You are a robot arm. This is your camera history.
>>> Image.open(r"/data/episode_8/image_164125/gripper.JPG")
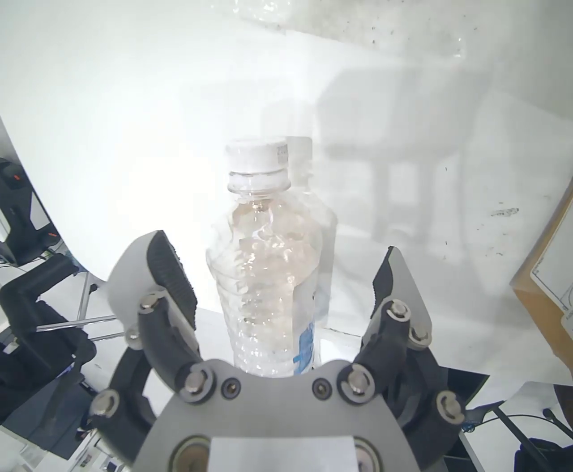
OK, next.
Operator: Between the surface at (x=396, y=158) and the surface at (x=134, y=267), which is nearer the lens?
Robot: the surface at (x=134, y=267)
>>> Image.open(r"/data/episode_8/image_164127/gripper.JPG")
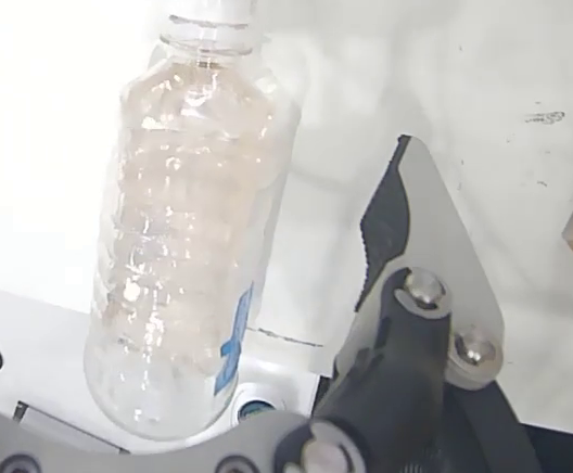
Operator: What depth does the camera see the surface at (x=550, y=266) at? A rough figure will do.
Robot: 25 cm
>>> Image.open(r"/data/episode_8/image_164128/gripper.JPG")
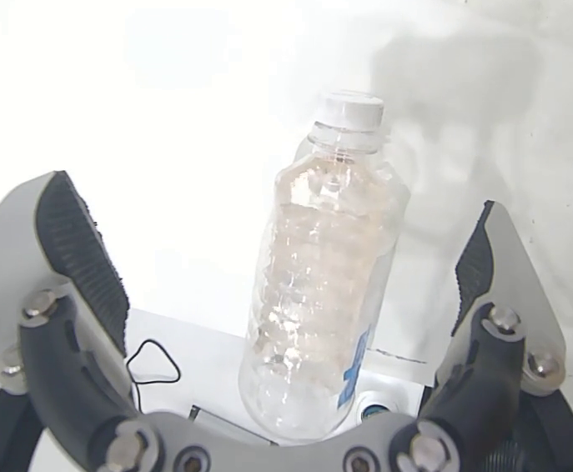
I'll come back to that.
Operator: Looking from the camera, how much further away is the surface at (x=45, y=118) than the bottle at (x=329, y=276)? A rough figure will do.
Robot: 6 cm
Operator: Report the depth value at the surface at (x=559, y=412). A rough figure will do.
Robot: 8 cm
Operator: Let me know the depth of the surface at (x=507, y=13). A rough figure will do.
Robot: 16 cm
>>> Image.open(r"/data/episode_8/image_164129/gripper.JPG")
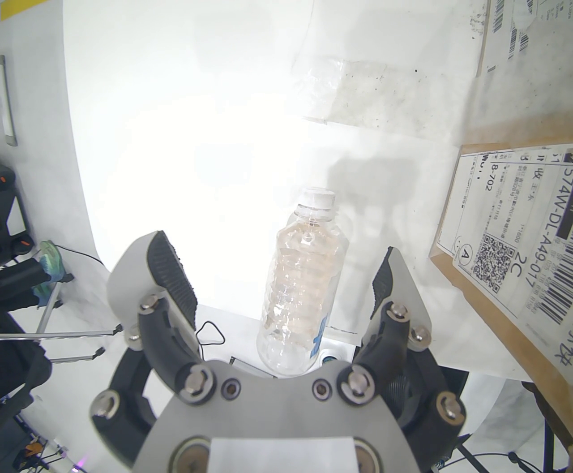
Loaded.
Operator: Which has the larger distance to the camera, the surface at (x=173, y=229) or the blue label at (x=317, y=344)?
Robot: the surface at (x=173, y=229)
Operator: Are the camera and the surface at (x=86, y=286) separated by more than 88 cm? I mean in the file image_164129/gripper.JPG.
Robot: yes
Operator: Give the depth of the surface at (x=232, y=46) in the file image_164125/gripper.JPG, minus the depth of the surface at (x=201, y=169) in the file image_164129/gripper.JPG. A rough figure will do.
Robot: -11 cm
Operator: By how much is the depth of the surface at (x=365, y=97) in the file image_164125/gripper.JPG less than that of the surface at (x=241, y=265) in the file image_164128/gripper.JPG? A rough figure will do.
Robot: 16 cm
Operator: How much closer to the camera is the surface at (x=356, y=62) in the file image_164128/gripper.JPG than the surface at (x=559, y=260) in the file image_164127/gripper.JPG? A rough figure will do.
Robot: 7 cm
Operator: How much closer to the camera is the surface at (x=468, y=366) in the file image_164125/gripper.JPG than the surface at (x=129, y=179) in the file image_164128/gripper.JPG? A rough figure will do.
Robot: 8 cm
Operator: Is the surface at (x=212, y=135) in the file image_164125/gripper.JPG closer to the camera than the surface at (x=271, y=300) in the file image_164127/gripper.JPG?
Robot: yes
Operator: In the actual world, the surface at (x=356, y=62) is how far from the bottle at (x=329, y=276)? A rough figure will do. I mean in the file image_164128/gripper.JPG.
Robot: 10 cm
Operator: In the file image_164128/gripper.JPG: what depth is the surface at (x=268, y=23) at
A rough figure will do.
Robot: 19 cm
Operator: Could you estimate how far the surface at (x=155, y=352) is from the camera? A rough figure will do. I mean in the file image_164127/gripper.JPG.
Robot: 20 cm
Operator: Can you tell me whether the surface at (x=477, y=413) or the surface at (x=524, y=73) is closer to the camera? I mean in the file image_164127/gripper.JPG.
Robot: the surface at (x=477, y=413)
